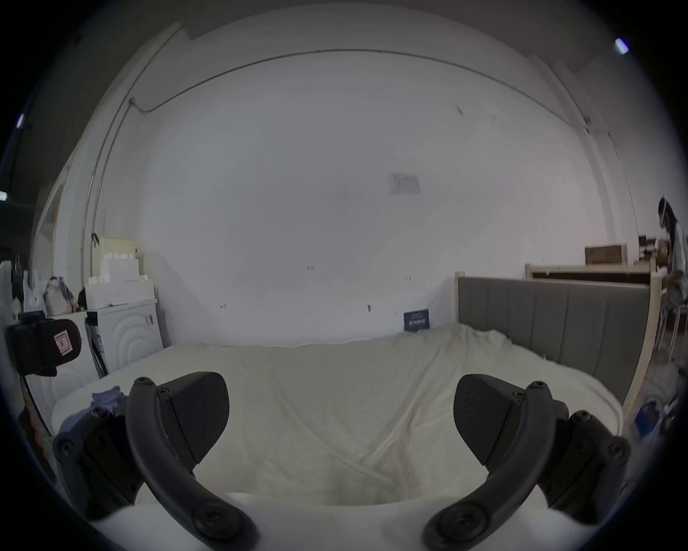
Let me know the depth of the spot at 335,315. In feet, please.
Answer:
Roughly 4.1 feet from the viewpoint.
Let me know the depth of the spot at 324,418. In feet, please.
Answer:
Roughly 1.6 feet from the viewpoint.
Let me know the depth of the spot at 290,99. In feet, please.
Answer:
Roughly 4.0 feet from the viewpoint.
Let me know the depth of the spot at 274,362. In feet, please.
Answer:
Roughly 3.0 feet from the viewpoint.
